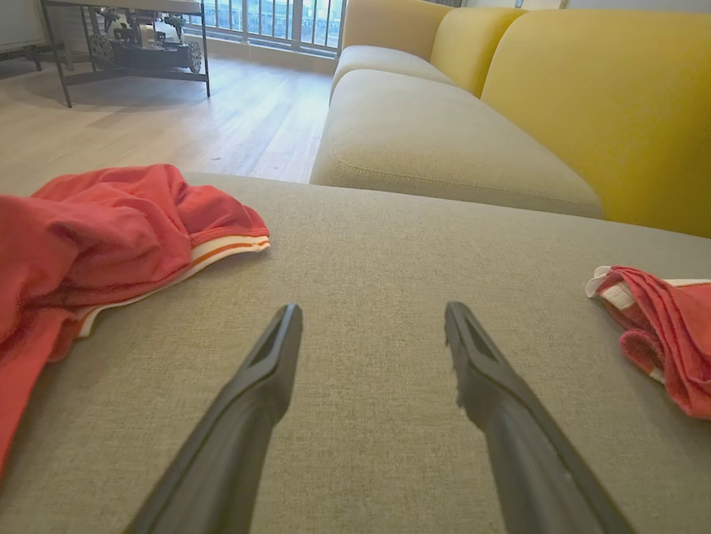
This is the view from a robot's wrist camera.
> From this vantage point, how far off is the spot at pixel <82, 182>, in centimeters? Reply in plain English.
The spot at pixel <82, 182> is at a depth of 28.8cm.
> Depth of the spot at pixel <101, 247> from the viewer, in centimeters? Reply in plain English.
In camera coordinates, the spot at pixel <101, 247> has a depth of 20.5cm.
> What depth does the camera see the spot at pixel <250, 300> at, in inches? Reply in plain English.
The spot at pixel <250, 300> sits 9.8in from the camera.
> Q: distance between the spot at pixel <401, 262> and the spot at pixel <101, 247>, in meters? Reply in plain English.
The estimated distance from the spot at pixel <101, 247> to the spot at pixel <401, 262> is 0.207m.
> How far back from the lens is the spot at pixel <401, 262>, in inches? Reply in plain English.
The spot at pixel <401, 262> has a depth from the camera of 12.0in.
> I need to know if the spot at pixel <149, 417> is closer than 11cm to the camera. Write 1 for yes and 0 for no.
0
